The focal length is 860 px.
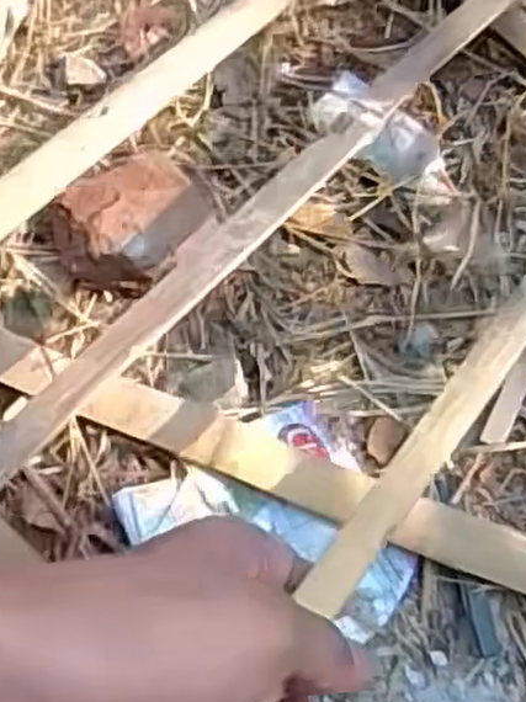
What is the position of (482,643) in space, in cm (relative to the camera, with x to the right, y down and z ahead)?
(11.0, 14.6, 45.4)

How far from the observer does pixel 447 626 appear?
454mm

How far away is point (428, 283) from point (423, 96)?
0.399ft

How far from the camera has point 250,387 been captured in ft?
1.578

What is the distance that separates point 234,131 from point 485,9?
159 millimetres

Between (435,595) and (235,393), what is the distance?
0.144m

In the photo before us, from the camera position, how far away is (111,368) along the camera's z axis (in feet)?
1.181

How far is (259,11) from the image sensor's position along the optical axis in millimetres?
463

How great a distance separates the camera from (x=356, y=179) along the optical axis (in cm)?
49.9

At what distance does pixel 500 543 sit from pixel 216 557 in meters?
0.232

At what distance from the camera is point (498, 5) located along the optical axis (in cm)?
44.6

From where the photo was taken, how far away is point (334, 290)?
1.601 feet

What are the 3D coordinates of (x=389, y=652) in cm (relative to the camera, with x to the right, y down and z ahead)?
(6.3, 15.0, 45.1)

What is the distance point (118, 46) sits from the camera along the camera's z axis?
52.0cm

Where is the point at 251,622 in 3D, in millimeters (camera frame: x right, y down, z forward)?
(-3, 70, 233)

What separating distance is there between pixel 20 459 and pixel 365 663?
0.213m

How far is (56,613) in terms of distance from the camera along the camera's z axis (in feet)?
0.712
